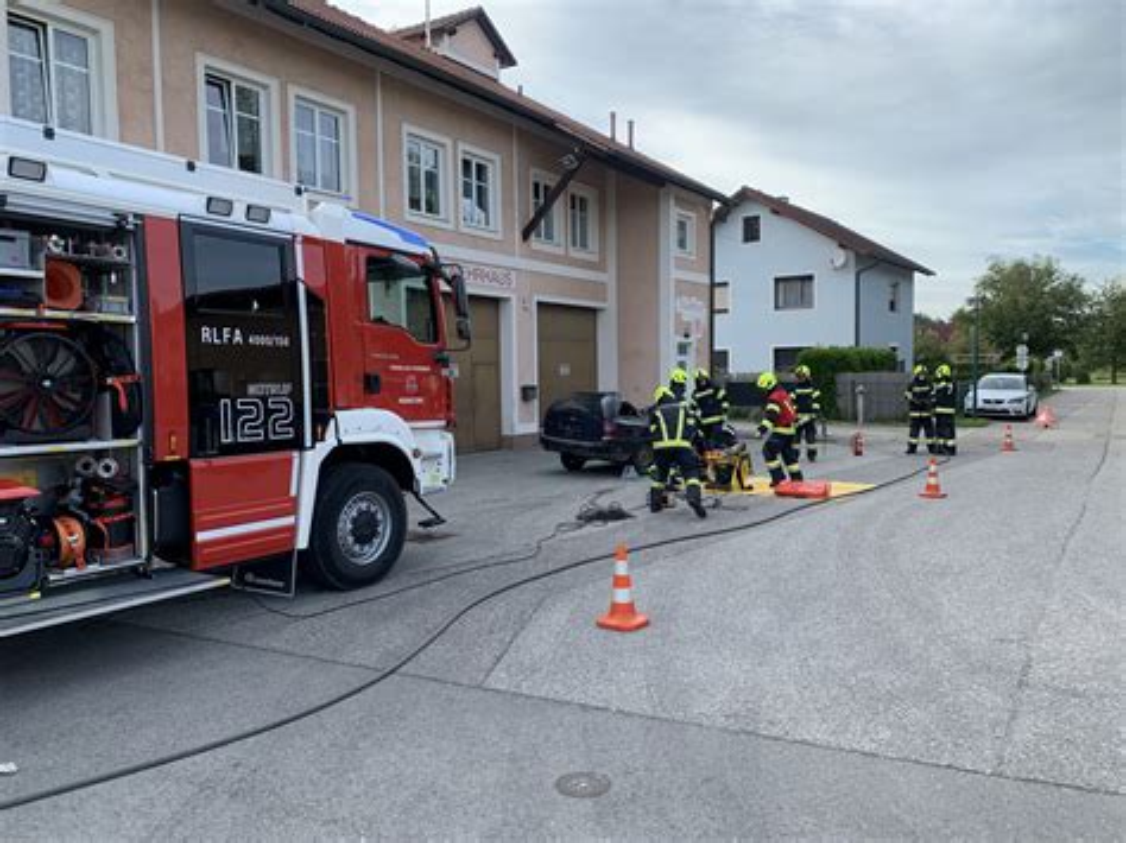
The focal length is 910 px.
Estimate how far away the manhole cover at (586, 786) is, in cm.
389.5
